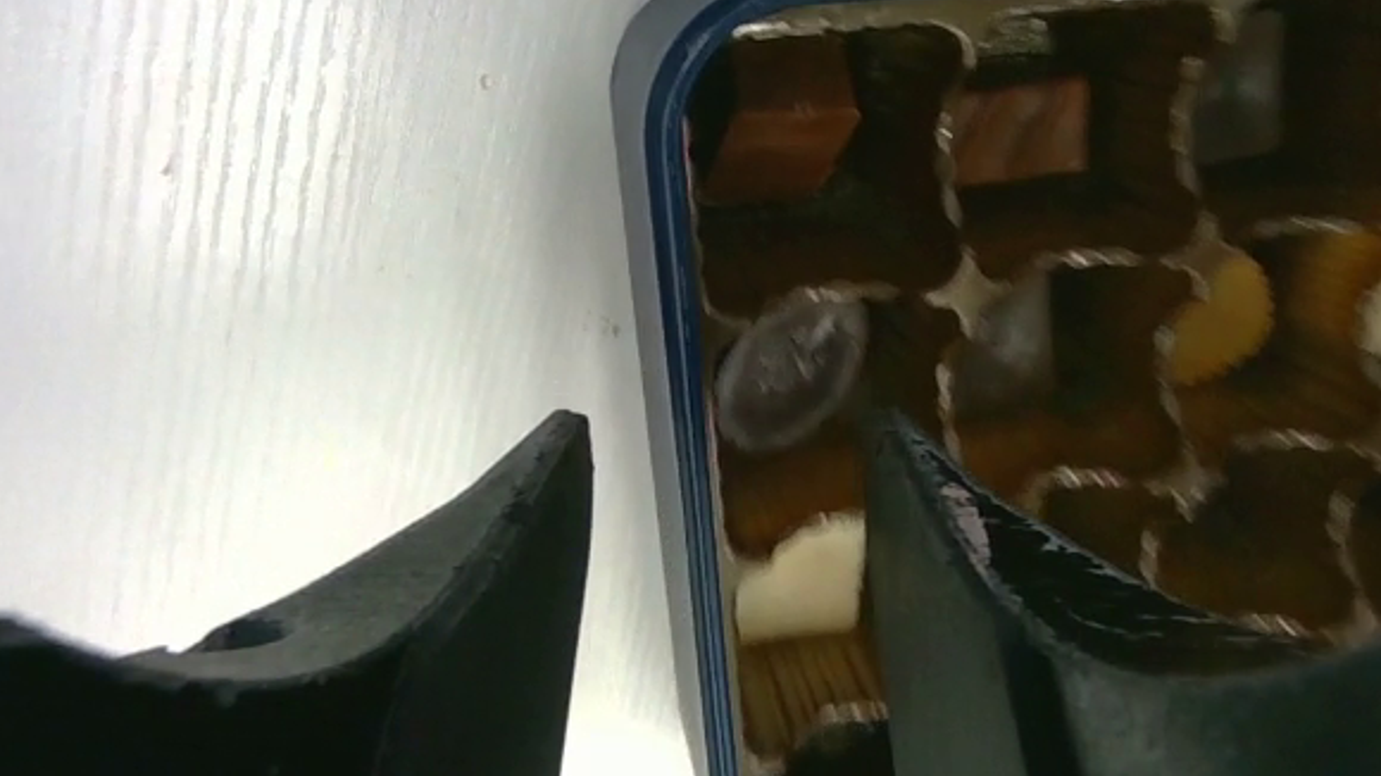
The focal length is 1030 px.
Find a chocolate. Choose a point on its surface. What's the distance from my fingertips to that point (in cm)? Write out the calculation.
Where the fingertips would meet: at (727, 431), depth ≈ 14.9 cm
Chocolate: at (789, 127), depth ≈ 16.3 cm
Ahead = object depth − fingertip depth = 16.3 − 14.9 = 1.4 cm
Right of the fingertips ≈ 1.0 cm
Down from the fingertips ≈ -4.6 cm
Distance = √(ahead² + right² + down²) = √(1.4² + 1.0² + (-4.6)²) = 4.9 cm
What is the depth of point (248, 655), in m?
0.07
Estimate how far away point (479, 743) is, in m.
0.08
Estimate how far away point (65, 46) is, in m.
0.17
